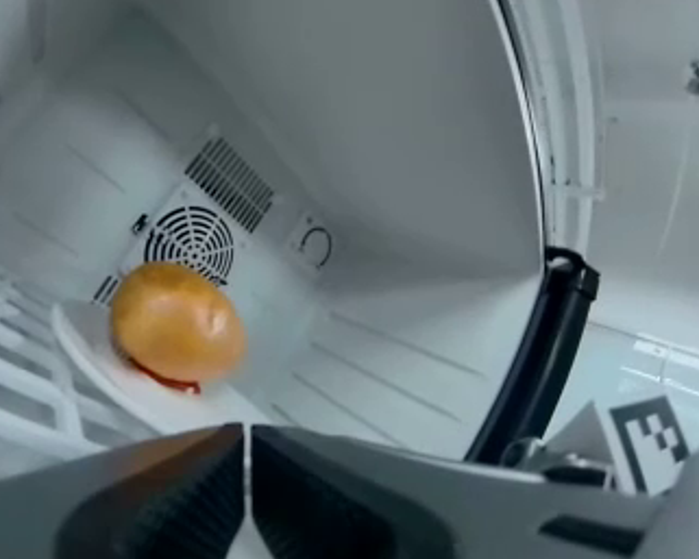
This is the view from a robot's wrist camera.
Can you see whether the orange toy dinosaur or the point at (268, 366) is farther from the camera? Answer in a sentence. There isn't an orange toy dinosaur in this view.
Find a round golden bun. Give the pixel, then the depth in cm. (175, 323), 13.8 cm
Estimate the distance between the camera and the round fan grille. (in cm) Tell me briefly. Depth: 24.6 cm.
